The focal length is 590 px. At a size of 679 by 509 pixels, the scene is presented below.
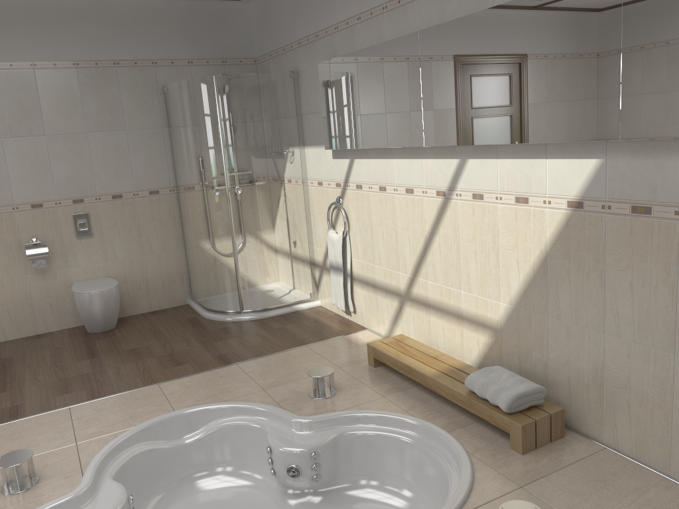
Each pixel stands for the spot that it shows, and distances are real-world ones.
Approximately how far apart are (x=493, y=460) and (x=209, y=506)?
1461 millimetres

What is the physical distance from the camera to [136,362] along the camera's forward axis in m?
3.98

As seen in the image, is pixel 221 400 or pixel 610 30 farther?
pixel 221 400

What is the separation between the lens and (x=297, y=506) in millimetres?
2914

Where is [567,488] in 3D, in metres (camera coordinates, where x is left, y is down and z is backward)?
(-0.88, 0.90, -2.27)

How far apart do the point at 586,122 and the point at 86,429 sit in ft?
9.20

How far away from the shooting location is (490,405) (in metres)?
2.69

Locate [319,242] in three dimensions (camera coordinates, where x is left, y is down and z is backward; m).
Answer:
(0.16, -0.09, -4.77)

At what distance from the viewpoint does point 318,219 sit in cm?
472

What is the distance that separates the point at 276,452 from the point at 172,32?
3.69 metres

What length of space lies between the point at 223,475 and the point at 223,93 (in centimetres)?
271

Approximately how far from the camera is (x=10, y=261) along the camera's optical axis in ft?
15.2

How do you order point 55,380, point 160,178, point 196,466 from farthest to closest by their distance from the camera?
point 160,178
point 55,380
point 196,466

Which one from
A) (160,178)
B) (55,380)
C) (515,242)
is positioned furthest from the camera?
(160,178)

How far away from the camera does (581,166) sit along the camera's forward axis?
2415mm

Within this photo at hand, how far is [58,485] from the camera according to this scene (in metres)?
2.57

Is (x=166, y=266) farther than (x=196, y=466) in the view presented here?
Yes

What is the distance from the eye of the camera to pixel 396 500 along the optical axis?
9.43 ft

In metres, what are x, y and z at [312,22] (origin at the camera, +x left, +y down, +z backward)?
(0.19, -1.68, -4.27)

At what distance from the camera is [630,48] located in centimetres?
206

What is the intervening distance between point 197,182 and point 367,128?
5.32 feet

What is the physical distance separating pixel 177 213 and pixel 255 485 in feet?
9.15
